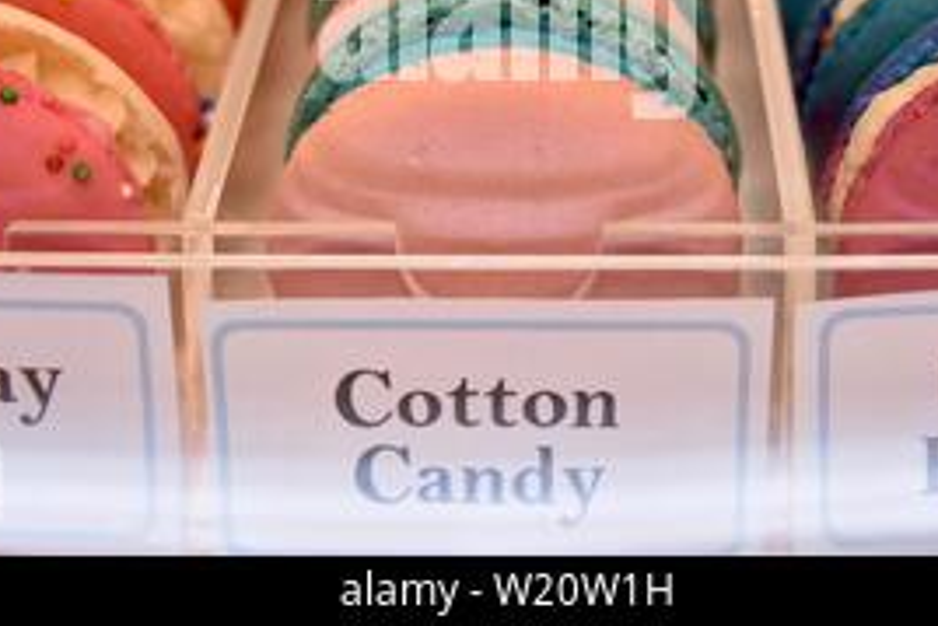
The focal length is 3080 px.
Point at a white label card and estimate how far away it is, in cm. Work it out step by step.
Pixel: (488, 428)
Endpoints: (215, 428), (768, 421)
Size in the image = √((768 - 215)² + (428 - 421)²) = 553 px
True size ≈ 5.4 cm
Distance = focal length × true size / size in the image = 3080 × 5.4 / 553 = 30.1 cm
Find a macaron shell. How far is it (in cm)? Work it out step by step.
Pixel: (498, 183)
Endpoints: (281, 180), (733, 190)
Size in the image = √((733 - 281)² + (190 - 180)²) = 452 px
True size ≈ 4.7 cm
Distance = focal length × true size / size in the image = 3080 × 4.7 / 452 = 32.0 cm
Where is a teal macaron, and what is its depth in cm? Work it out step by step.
Pixel: (519, 29)
Endpoints: (327, 50), (708, 75)
Size in the image = √((708 - 327)² + (75 - 50)²) = 382 px
True size ≈ 4.2 cm
Distance = focal length × true size / size in the image = 3080 × 4.2 / 382 = 33.9 cm
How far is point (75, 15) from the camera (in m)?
0.354
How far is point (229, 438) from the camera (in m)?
0.299
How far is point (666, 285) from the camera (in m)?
0.314
